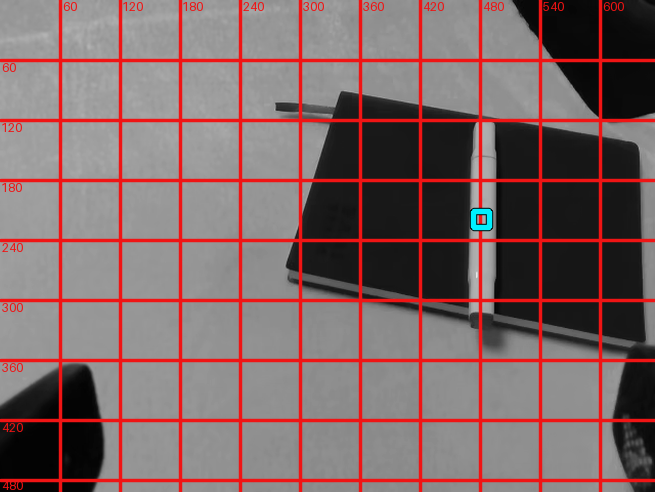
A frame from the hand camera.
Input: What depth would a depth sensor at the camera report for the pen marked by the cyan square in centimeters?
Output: 37.5
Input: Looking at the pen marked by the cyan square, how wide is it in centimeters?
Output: 1.6
